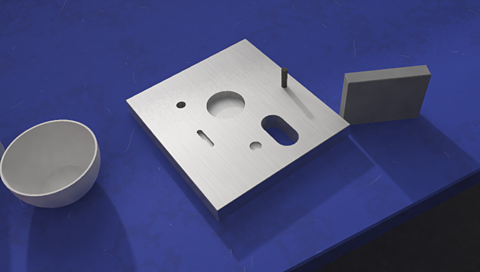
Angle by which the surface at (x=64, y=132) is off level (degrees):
78
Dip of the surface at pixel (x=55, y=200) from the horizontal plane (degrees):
80
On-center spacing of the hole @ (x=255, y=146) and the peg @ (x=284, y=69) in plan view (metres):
0.088
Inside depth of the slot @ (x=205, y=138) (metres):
0.005
